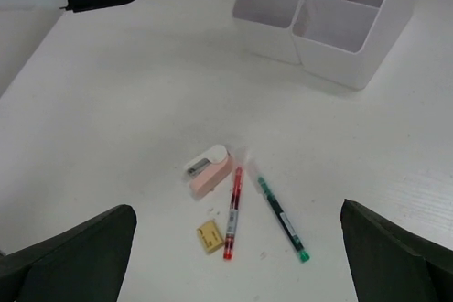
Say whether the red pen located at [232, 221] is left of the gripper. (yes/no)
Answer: yes
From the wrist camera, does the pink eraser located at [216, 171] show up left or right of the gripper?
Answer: left
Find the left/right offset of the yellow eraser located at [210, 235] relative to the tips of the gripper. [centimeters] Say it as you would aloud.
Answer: left by four centimetres
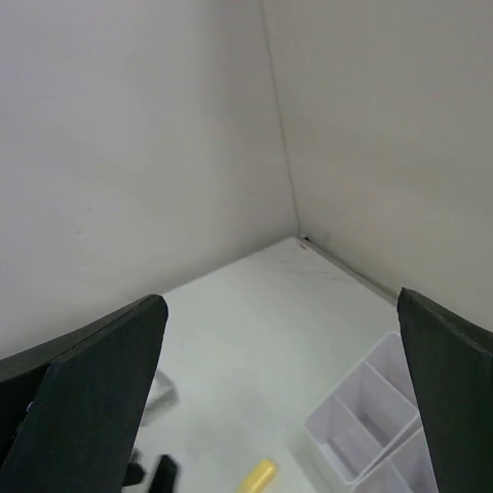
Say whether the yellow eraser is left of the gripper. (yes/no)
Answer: yes
